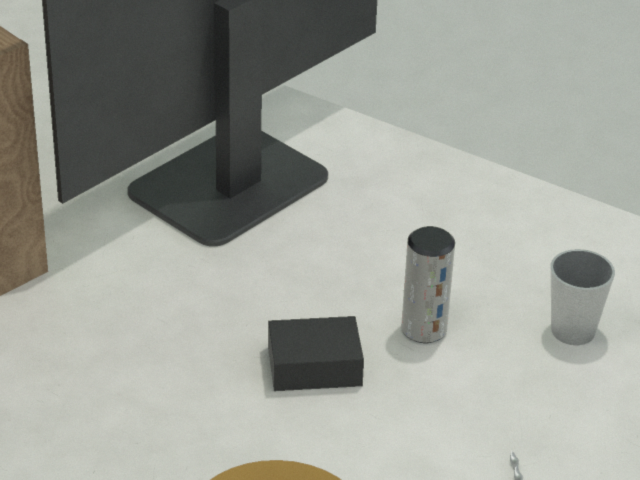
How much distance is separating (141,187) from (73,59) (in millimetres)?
328

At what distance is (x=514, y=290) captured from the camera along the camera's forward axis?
6.803 feet

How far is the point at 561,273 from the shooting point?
199.6cm

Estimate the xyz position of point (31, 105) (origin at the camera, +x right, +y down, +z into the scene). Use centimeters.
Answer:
(-31.8, -14.8, 193.1)

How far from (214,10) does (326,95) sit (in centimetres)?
208.6

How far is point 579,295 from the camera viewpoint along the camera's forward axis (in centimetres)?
194.1

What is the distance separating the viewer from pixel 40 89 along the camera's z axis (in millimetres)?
2388

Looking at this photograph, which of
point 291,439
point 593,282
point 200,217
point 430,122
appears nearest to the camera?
point 291,439

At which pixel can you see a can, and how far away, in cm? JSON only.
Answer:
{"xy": [427, 284], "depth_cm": 193.6}

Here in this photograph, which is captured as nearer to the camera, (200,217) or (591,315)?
(591,315)

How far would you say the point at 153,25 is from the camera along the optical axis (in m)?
1.974

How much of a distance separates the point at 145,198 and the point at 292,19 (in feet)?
0.944

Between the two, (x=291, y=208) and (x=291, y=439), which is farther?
(x=291, y=208)

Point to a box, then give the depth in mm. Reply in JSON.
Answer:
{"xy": [315, 353], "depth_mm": 1915}

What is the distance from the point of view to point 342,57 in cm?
425.4

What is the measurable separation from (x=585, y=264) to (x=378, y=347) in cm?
25.5

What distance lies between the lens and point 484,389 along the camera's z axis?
76.21 inches

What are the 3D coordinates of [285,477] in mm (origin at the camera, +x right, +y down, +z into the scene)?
(-36, 245, 1803)

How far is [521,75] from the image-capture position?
4.212 metres
